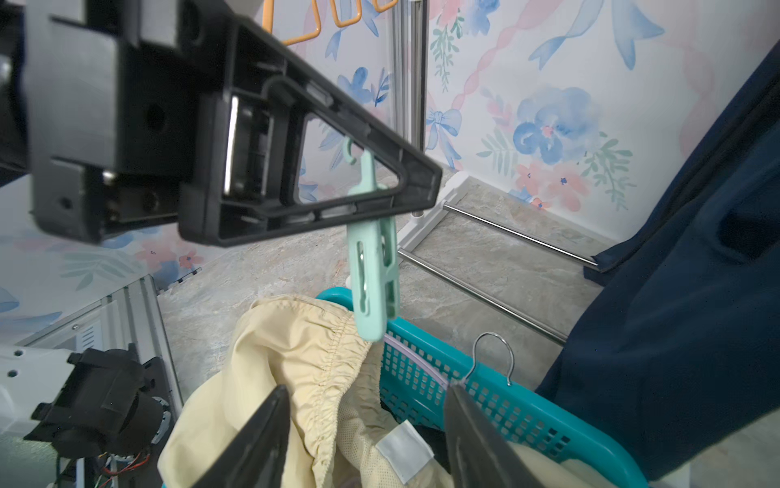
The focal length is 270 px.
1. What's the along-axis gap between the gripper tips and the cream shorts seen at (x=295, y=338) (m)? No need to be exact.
0.16 m
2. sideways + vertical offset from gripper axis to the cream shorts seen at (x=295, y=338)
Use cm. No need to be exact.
9 cm to the left, 13 cm down
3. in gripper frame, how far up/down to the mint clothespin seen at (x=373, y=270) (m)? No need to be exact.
0.03 m up
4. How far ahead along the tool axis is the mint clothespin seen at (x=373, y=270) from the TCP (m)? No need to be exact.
0.03 m
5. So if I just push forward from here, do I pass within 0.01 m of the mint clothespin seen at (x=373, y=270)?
no
